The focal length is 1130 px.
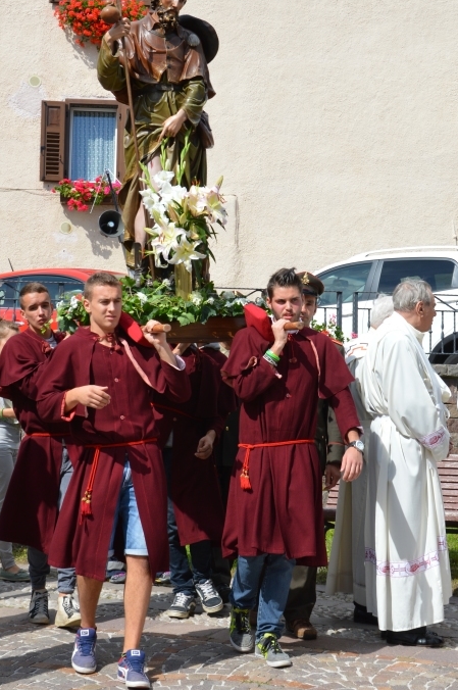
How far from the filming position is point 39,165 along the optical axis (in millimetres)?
18218

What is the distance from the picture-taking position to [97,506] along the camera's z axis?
227 inches

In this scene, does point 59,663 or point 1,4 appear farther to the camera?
point 1,4

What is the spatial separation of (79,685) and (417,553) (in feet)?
7.05

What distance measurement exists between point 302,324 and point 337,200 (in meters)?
12.3

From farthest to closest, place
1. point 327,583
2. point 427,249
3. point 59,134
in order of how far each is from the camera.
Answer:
point 59,134 > point 427,249 > point 327,583

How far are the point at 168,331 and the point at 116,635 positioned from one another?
1846 mm

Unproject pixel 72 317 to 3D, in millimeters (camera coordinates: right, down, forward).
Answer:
(-944, -164, 6810)

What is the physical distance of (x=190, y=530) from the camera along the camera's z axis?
22.6ft

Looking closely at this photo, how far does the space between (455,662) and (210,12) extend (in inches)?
555

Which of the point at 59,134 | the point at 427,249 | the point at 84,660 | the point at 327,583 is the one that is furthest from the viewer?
the point at 59,134

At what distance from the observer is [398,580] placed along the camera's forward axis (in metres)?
6.57

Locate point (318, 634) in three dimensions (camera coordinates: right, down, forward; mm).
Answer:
(541, 1741, 6860)

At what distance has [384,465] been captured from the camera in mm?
6751

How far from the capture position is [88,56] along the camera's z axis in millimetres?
18313

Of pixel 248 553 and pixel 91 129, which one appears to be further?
pixel 91 129

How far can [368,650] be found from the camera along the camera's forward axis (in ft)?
21.1

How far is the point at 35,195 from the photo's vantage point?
1820 cm

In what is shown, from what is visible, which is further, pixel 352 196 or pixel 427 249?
pixel 352 196

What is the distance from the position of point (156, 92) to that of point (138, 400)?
2.18m

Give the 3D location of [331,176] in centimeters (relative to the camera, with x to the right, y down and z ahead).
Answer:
(166, -275, 1830)

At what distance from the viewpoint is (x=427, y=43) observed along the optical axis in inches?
716

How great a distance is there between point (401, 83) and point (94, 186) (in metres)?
5.26
